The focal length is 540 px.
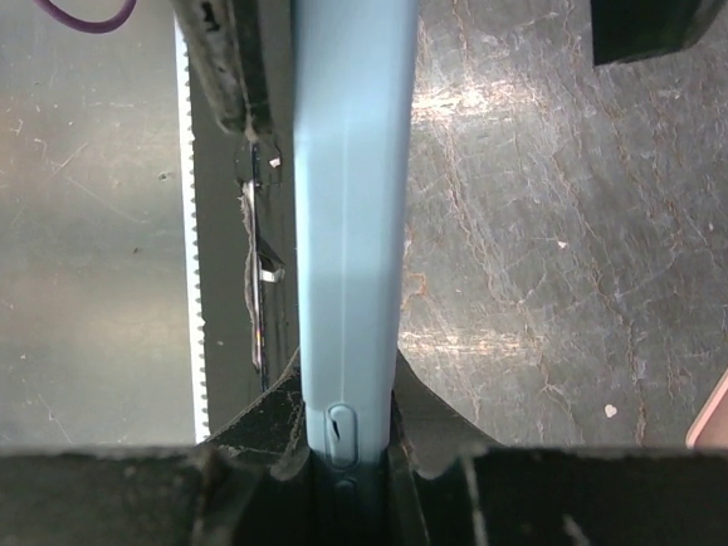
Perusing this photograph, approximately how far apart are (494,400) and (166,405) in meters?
0.265

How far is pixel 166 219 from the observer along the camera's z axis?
42.5 centimetres

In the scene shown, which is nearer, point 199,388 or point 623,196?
point 623,196

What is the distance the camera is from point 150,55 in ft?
1.381

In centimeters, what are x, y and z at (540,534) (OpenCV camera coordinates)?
(1.0, 1.5, 3.1)

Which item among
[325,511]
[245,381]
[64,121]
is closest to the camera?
[325,511]

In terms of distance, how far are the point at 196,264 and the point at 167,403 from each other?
0.119m

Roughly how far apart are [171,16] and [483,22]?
239mm

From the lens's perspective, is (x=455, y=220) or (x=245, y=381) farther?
(x=245, y=381)

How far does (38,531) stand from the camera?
3.1cm

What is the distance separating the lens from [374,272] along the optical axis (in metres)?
0.061

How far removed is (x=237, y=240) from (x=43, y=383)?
10.20 inches

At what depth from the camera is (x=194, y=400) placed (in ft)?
1.397

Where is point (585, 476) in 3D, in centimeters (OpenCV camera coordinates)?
(1.4, 1.3, 3.3)

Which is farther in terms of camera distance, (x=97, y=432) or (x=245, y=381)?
(x=97, y=432)

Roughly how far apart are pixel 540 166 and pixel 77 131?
378 millimetres

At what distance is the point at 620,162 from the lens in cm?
29.8

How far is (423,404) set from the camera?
9.5cm

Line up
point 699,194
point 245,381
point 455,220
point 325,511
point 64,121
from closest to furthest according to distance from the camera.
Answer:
1. point 325,511
2. point 699,194
3. point 455,220
4. point 245,381
5. point 64,121

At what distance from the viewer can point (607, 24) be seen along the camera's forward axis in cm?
6.5

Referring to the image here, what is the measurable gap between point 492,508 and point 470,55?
33.1 centimetres

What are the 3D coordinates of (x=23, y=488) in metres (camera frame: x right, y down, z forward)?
(-0.021, 0.013, 0.033)

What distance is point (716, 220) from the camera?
0.281m
